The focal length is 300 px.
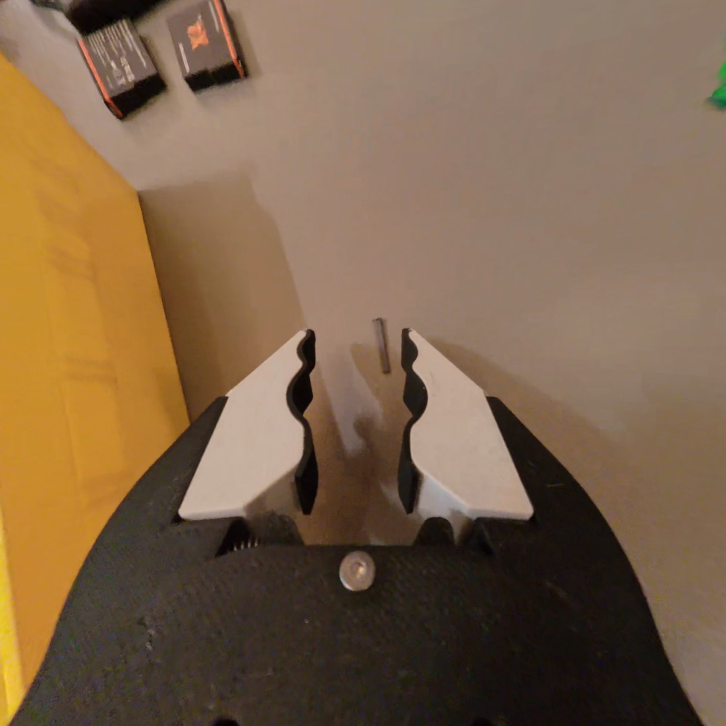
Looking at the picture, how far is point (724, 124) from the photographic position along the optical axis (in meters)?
0.17

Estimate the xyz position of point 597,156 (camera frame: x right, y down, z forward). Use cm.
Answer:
(13.5, -11.9, 17.5)

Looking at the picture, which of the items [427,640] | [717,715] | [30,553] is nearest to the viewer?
[427,640]

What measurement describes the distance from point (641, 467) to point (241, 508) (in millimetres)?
192

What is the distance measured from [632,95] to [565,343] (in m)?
0.15

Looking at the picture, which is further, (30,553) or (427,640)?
(30,553)

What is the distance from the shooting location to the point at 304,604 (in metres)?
0.05

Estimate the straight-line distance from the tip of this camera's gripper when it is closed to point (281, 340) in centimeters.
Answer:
5.6

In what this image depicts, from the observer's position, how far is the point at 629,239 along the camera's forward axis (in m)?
0.17

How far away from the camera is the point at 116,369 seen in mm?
133

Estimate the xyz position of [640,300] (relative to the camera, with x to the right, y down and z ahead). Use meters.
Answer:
(0.150, -0.034, 0.164)

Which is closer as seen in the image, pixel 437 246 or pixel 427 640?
pixel 427 640

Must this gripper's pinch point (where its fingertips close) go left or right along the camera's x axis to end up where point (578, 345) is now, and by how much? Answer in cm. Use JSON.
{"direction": "right", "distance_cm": 11.6}

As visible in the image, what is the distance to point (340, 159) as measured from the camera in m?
0.19

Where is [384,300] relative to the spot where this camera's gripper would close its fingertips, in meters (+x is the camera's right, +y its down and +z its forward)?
(0.013, -0.022, 0.025)

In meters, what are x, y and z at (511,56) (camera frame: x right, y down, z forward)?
(0.091, -0.188, 0.187)

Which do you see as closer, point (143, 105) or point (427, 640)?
point (427, 640)

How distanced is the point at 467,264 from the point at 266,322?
0.404 ft

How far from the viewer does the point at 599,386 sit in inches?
6.36

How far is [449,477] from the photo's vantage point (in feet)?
0.23

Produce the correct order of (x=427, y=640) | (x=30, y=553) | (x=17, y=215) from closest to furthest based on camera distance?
1. (x=427, y=640)
2. (x=30, y=553)
3. (x=17, y=215)

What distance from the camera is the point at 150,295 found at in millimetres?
177

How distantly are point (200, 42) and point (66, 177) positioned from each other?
0.14 meters

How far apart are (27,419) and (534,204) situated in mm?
242

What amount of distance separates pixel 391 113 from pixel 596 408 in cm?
21.1

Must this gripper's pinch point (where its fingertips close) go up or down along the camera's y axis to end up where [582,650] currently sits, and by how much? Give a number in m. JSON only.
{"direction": "down", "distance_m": 0.054}

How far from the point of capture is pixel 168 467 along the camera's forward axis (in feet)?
0.23
